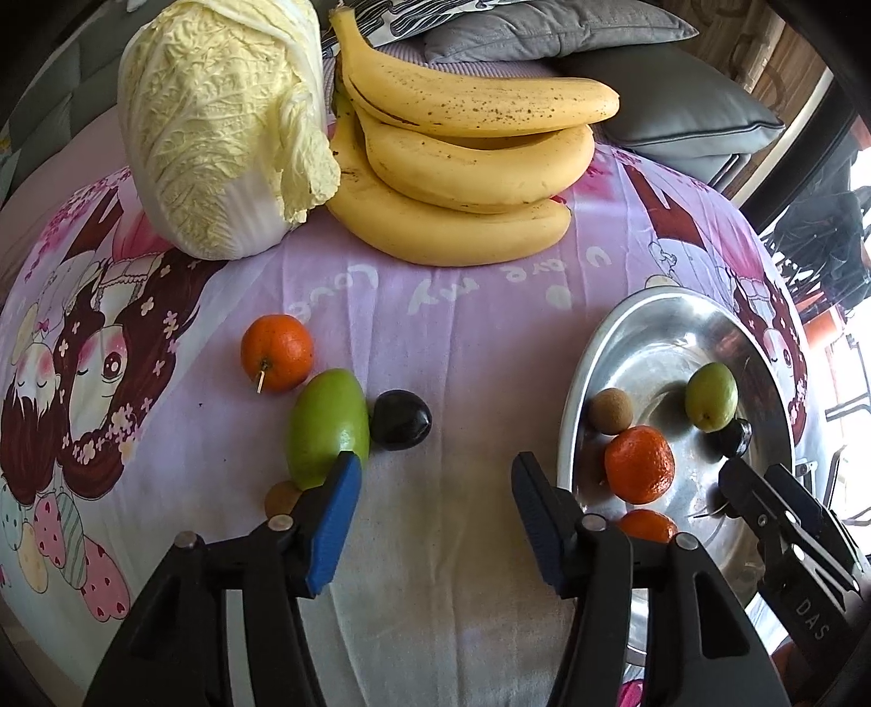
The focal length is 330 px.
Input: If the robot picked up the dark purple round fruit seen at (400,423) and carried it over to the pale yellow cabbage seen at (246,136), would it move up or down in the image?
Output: Up
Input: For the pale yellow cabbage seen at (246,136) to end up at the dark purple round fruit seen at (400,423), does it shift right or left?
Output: Right
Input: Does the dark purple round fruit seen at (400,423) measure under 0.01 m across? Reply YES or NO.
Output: NO
